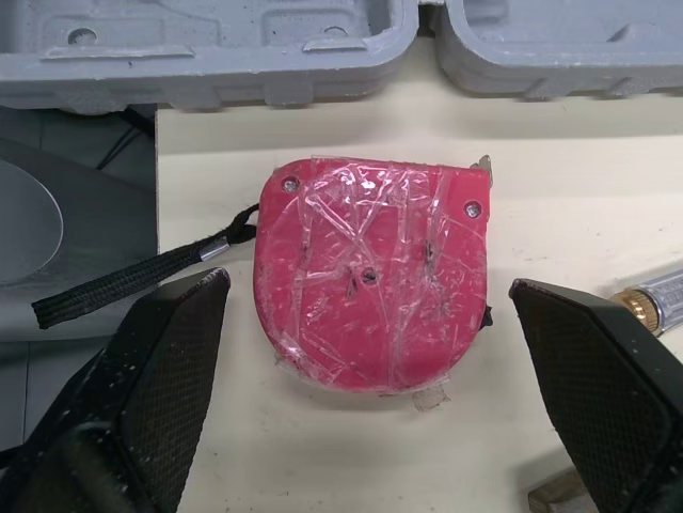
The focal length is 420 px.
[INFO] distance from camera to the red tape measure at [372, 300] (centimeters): 9.2
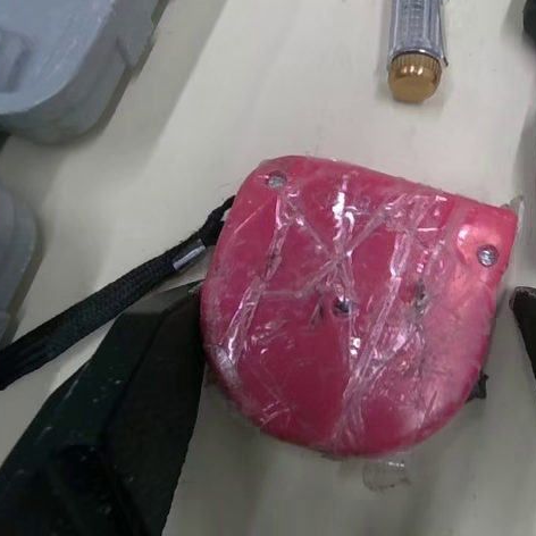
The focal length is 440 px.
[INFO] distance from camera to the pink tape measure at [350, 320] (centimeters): 8.1
